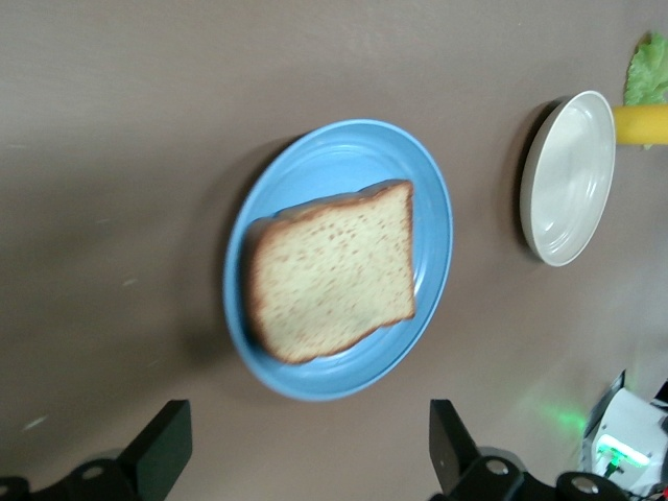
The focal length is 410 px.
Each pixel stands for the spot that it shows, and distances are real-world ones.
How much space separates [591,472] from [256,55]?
3.189 feet

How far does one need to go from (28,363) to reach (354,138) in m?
0.23

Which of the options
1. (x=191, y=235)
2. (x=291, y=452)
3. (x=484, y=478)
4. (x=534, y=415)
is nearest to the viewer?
(x=484, y=478)

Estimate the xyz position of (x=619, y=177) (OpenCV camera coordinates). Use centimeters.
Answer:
(42.2, -11.5, 60.0)

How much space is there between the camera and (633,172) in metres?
0.63

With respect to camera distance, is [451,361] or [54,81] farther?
[451,361]

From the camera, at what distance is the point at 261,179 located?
242 millimetres

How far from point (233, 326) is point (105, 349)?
0.227 feet

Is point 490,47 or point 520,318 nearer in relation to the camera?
point 490,47

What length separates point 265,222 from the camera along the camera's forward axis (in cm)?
24.9

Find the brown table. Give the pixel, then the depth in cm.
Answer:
(124, 156), 20.5 cm

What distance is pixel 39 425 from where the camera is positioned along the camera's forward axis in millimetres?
208

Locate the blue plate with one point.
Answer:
(433, 219)

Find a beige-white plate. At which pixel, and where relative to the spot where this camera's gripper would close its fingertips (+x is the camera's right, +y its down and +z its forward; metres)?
(569, 177), offset (0.289, -0.155, 0.318)

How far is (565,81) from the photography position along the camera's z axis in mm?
447

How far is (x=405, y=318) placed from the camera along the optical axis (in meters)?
0.33

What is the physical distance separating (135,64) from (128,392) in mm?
179

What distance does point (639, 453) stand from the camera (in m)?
0.74

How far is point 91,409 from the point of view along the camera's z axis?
22.2 cm

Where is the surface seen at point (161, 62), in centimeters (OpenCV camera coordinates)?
(-9.0, -9.9, 20.6)
